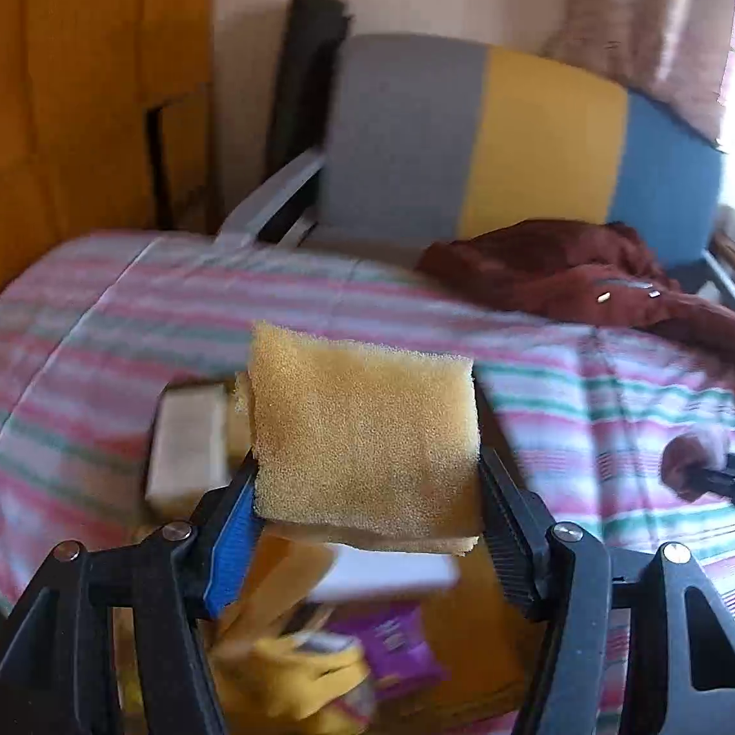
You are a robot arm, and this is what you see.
Input: With respect to the open box seen at (185, 450), is the yellow sponge on the right or the left as seen in the photo?
Output: right
Input: I need to know whether the yellow sponge is too wide for fingers that open to 5 cm. Is it? Answer yes or no.
Output: yes
Input: Looking at the open box seen at (185, 450), would the yellow sponge have to come closer to the camera or go farther from it to end up there?
Output: farther
